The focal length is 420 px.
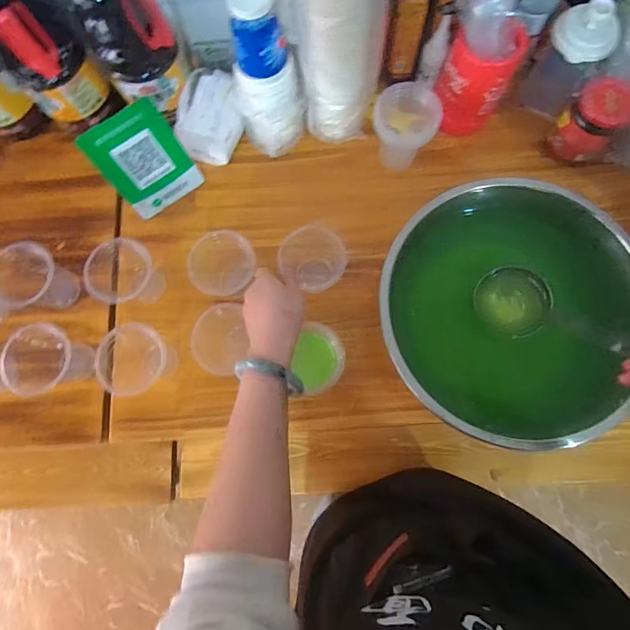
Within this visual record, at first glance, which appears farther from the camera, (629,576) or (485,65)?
(629,576)

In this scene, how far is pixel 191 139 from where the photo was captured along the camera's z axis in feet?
1.999

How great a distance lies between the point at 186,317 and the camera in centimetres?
61.1

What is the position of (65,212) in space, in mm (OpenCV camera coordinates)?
(-416, -172, 694)

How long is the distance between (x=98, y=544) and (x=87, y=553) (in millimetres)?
35

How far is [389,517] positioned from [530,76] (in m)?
0.687

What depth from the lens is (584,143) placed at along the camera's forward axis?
577 millimetres

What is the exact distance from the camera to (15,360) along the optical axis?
0.610 metres

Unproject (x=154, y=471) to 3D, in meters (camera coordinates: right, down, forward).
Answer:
(-0.312, 0.302, 0.848)

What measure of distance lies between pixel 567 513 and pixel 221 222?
120.3 centimetres

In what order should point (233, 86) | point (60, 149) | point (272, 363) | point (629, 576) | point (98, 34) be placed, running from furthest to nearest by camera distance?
1. point (629, 576)
2. point (60, 149)
3. point (233, 86)
4. point (98, 34)
5. point (272, 363)

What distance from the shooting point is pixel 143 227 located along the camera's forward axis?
0.629 m

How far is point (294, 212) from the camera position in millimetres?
622

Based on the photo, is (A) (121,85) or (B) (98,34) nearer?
(B) (98,34)

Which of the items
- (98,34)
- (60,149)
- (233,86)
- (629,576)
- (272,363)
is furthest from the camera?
(629,576)

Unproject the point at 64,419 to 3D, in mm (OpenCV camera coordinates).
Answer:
(-347, 142, 598)

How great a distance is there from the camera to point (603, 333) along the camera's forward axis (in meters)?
0.519

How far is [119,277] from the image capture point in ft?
2.043

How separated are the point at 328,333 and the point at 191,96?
0.413 m

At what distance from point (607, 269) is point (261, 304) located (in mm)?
414

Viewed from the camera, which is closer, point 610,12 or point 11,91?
point 610,12

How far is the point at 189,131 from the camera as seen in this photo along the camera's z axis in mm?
588

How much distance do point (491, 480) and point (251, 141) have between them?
0.758 meters
